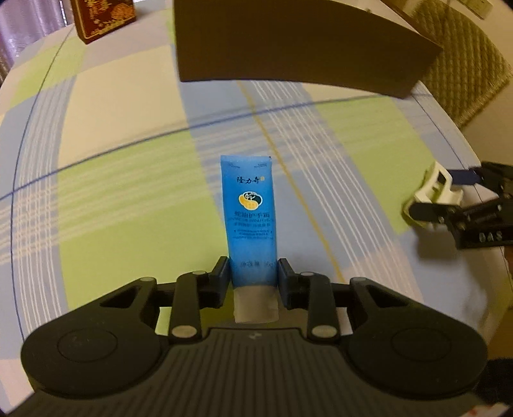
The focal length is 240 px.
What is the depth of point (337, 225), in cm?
19.9
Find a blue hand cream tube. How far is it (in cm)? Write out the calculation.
Pixel: (246, 178)
Edges: (227, 240), (275, 236)
Apparent span = √((275 - 227)² + (240 - 236)²) = 48 px
True span ≈ 3.0 cm
Depth = focal length · true span / apparent span = 240 · 3.0 / 48 = 15.0 cm
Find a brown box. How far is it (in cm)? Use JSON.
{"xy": [330, 42], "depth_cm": 21.1}
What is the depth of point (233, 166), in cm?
14.0
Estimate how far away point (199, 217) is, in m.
0.19
